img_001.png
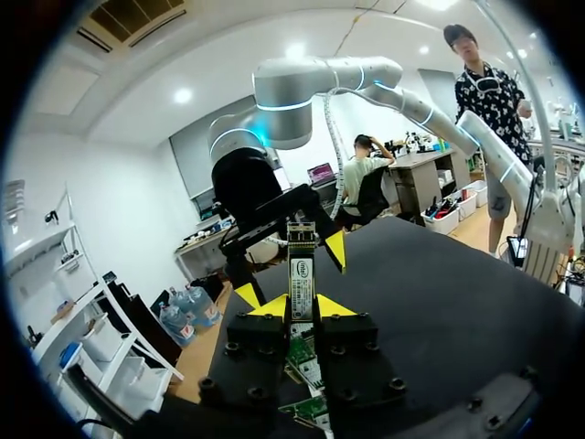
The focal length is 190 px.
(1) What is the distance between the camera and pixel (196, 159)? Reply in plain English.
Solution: Its depth is about 2.78 meters.
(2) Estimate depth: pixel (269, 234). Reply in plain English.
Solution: About 0.22 meters.
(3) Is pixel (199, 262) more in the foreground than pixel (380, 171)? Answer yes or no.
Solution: No.
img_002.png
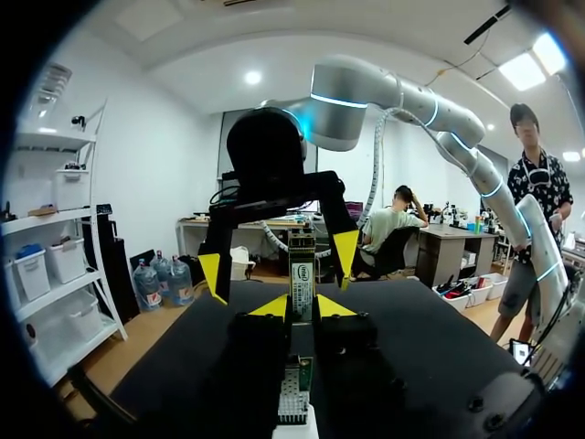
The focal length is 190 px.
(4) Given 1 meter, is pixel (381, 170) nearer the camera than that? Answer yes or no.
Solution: No.
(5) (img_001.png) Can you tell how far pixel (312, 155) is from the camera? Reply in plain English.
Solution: 2.93 meters from the camera.
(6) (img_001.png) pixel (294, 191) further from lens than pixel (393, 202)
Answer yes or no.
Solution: No.
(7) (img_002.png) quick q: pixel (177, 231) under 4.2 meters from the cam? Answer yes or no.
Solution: Yes.
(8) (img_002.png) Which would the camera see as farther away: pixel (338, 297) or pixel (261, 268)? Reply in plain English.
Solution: Pixel (261, 268) is the farther one.
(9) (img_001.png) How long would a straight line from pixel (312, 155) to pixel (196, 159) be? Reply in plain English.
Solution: ~1.97 meters
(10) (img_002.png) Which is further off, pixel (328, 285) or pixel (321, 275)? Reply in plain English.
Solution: I think pixel (321, 275).
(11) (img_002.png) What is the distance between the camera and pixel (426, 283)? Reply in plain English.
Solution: Maybe 1.60 meters.
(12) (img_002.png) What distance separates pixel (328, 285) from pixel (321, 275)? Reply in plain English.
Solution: approx 1.12 meters
